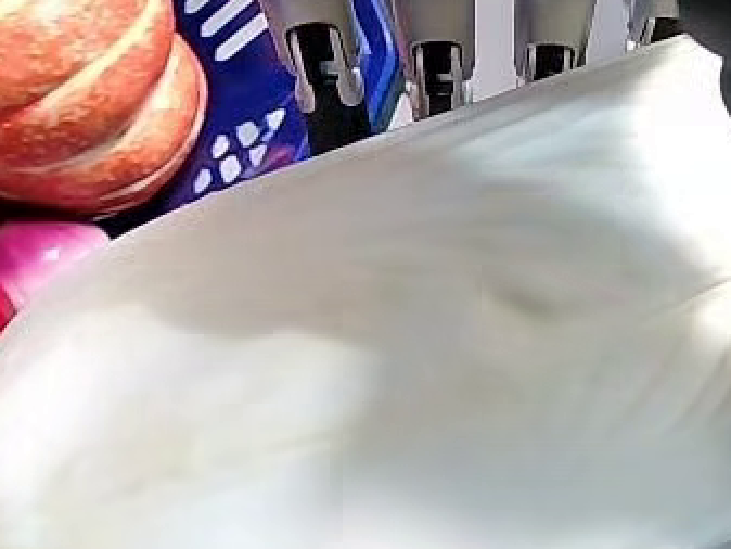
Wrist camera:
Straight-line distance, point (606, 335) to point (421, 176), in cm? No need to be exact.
4 cm
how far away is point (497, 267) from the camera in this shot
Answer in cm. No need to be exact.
11 cm
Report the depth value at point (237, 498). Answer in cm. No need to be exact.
11 cm
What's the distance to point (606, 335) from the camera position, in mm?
102 mm
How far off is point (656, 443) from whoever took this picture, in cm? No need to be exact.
10 cm
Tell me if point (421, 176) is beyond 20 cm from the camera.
Nope
